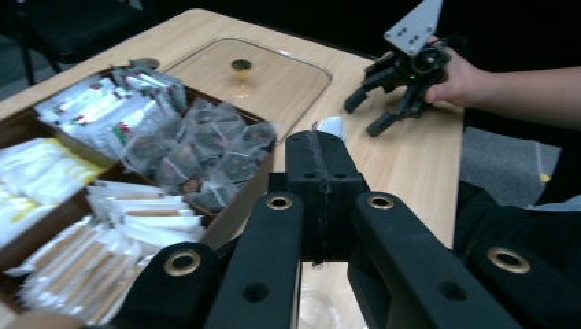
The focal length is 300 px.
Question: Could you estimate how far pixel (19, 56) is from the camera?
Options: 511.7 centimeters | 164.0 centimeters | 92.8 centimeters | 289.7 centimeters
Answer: 164.0 centimeters

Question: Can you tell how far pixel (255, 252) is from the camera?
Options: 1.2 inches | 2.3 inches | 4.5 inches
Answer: 2.3 inches

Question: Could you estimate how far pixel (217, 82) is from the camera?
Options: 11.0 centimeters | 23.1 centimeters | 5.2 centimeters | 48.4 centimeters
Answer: 48.4 centimeters

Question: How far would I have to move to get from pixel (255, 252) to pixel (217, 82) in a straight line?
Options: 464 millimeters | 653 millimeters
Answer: 464 millimeters

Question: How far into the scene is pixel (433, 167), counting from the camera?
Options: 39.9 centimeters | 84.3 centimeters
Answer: 39.9 centimeters

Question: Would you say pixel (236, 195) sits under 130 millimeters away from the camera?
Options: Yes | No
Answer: No

